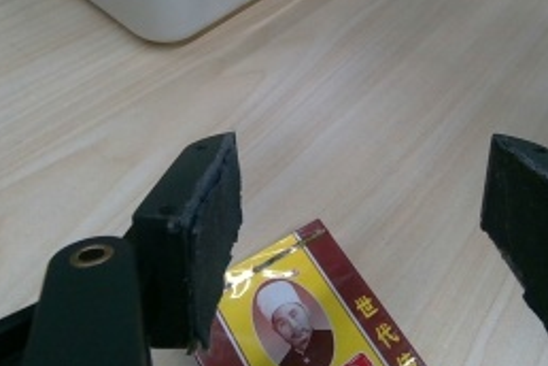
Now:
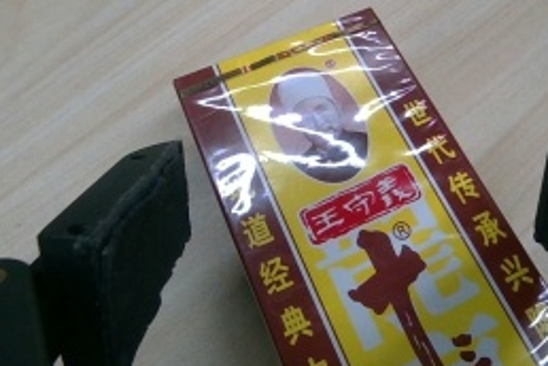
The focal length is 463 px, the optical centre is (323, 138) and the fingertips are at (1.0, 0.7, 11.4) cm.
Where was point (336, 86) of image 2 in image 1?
[302, 290]
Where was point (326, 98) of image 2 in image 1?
[295, 303]
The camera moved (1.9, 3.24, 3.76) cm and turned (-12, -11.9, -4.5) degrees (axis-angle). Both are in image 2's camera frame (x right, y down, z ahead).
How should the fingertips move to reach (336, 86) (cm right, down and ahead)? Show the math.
Same point in image 1: (302, 290)
Lens distortion: small
Corrected for the turn = (302, 290) rotated by (12, 11.9, 4.5) degrees = (390, 191)
Parallax in y = 191 − 86 = 105 px
Pixels from centre = 191 − 138 = 53 px
Depth = (focal length × move down − pixels from centre × move ahead) / parallax = (463 × 3.24 − 53 × 3.76) / 105 = (1500.12 − 199.28) / 105 = 1300.84 / 105 = 12.4 cm
Right of the camera = (x − centre x) × depth / focal length = (336 − 323) × 12.4 / 463 = 0.3 cm
Down from the camera = (y − centre y) × depth / focal length = (86 − 138) × 12.4 / 463 = -1.4 cm
Offset = (right, down, depth) − fingertips = (0.3, -1.4, 12.4) − (1.0, 0.7, 11.4) = (-0.7, -2.1, 1.0) cm
Between the fingers? no
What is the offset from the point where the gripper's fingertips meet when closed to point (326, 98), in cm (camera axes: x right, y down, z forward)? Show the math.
Same point in image 1: (295, 303)
Lens distortion: small
Corrected for the turn = (295, 303) rotated by (12, 11.9, 4.5) degrees = (382, 202)
Parallax in y = 202 − 98 = 104 px
Pixels from centre = 202 − 138 = 64 px
Depth = (focal length × move down − pixels from centre × move ahead) / parallax = (463 × 3.24 − 64 × 3.76) / 104 = (1500.12 − 240.64) / 104 = 1259.48 / 104 = 12.1 cm
Right of the camera = (x − centre x) × depth / focal length = (326 − 323) × 12.1 / 463 = 0.1 cm
Down from the camera = (y − centre y) × depth / focal length = (98 − 138) × 12.1 / 463 = -1.0 cm
Offset = (right, down, depth) − fingertips = (0.1, -1.0, 12.1) − (1.0, 0.7, 11.4) = (-0.9, -1.7, 0.7) cm
Between the fingers? maybe
